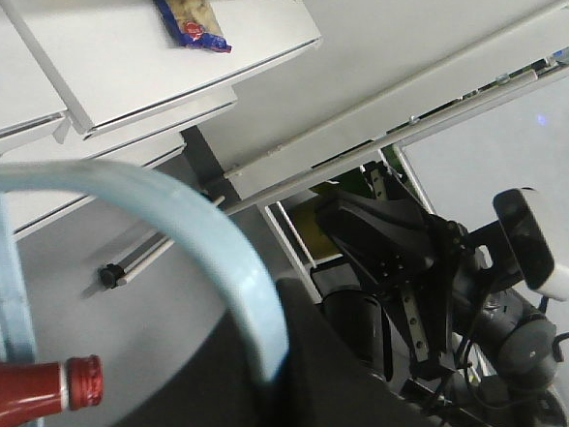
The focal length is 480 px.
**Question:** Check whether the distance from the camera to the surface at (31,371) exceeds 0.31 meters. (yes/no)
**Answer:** no

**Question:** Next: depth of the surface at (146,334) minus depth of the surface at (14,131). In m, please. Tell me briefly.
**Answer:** About 1.04 meters further away.

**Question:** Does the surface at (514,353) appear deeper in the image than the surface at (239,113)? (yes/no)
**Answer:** no

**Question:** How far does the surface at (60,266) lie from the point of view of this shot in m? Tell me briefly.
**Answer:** The surface at (60,266) sits about 1.32 meters away.

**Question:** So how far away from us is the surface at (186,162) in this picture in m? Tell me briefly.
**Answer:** Its depth is about 1.86 meters.

